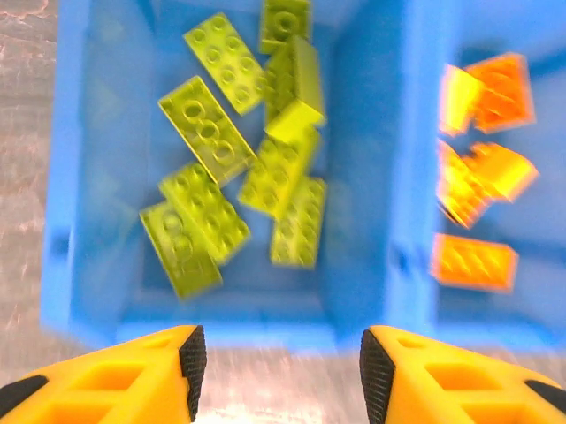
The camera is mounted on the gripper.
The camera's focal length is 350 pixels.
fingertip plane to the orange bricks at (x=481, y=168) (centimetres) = 18
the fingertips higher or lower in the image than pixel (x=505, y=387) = higher
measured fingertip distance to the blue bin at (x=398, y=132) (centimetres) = 11
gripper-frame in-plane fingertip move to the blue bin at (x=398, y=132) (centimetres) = right: 5, then up: 4
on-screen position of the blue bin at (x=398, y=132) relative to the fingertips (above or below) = above
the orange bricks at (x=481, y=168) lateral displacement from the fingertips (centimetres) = right: 15
